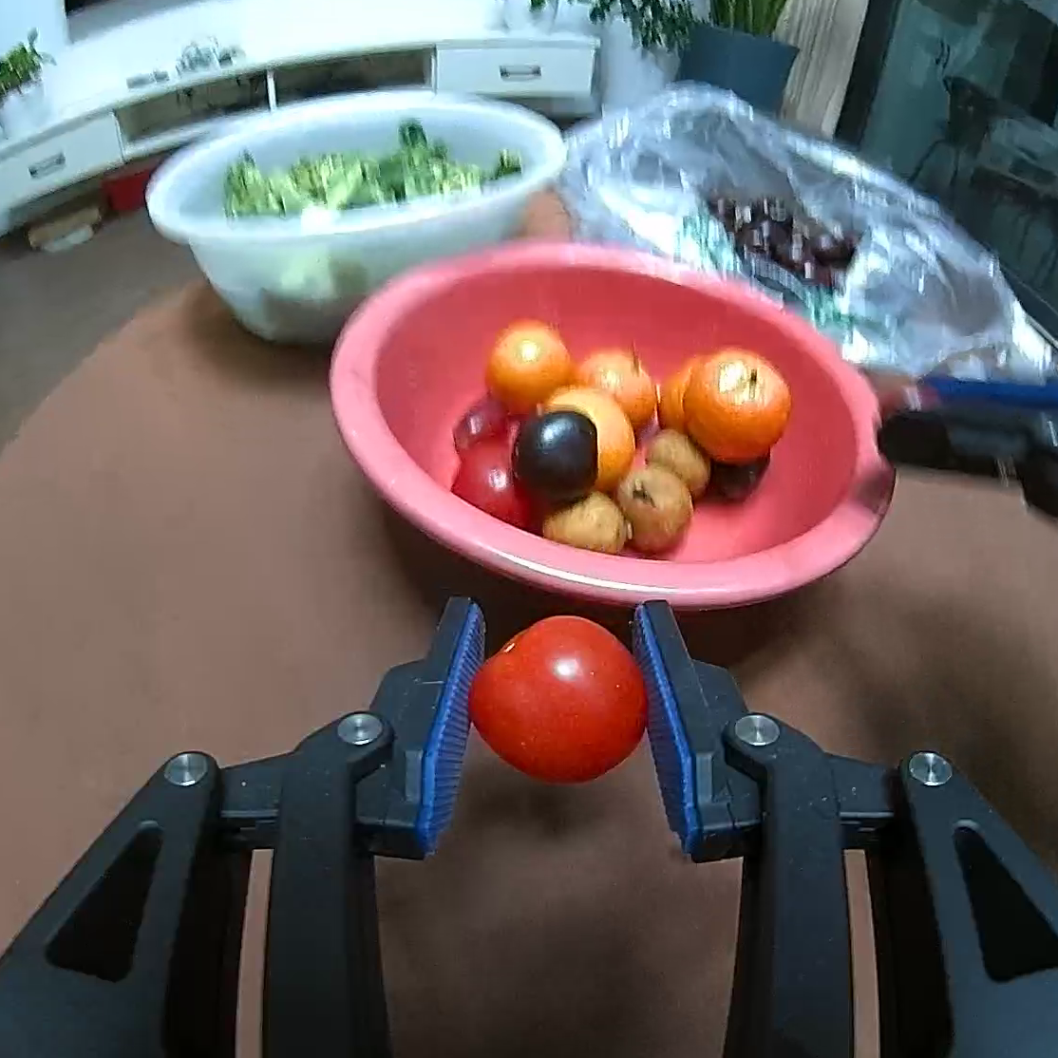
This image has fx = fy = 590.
Split the photo with one vertical cut so the red tomato at (x=561, y=702) and the orange at (x=735, y=398) land in different parts: is the orange at (x=735, y=398) in the left or right part?

Right

Scanning the image like a line of Arabic text, which would you come to first, the red tomato at (x=561, y=702) or the orange at (x=735, y=398)?

The orange

